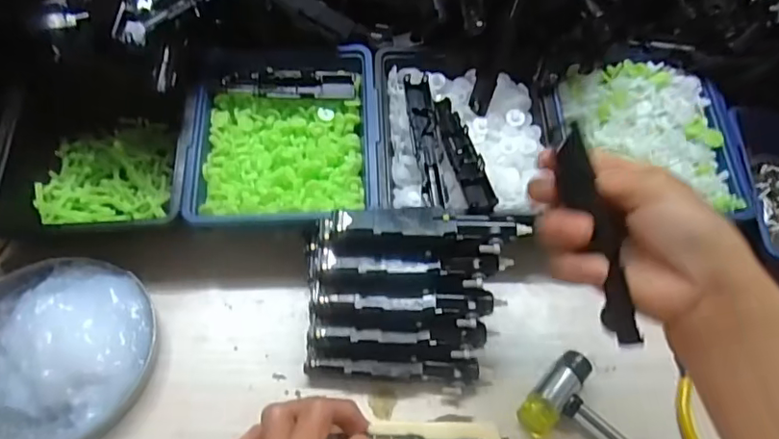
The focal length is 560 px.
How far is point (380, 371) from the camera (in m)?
0.383
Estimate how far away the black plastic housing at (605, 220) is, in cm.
29.0
